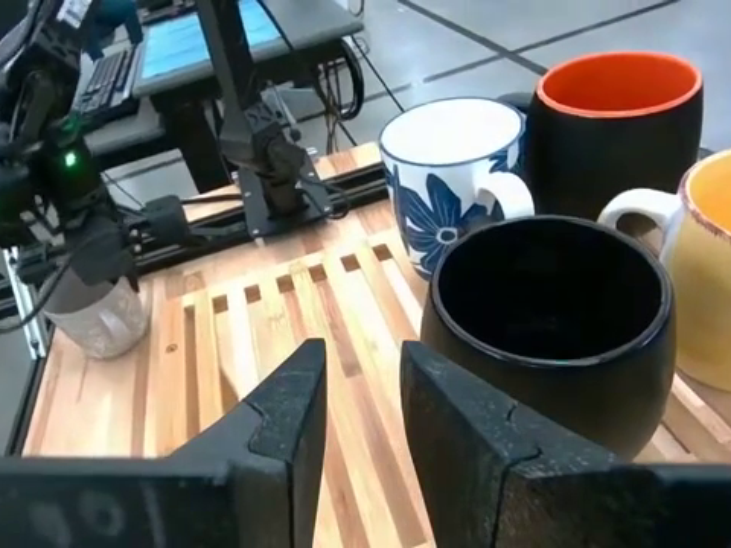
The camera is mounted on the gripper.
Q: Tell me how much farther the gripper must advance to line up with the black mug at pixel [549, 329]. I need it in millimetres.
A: Approx. 130 mm.
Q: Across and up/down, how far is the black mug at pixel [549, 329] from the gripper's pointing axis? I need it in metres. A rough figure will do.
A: Aligning the claw with the black mug at pixel [549, 329] in the gripper's frame takes 0.11 m right and 0.06 m down.
